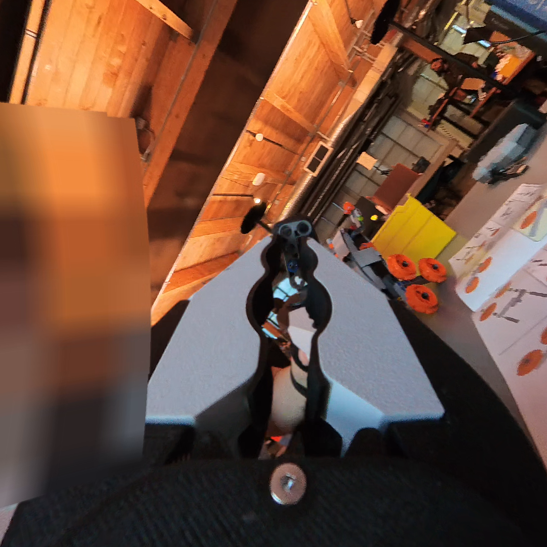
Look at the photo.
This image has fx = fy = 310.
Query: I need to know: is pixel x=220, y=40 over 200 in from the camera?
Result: No.
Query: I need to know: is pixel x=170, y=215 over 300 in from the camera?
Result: No.
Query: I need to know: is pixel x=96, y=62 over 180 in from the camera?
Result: No.
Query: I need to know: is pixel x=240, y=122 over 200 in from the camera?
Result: No.
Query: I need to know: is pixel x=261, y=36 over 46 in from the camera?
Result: Yes.
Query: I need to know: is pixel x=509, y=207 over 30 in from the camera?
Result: No.
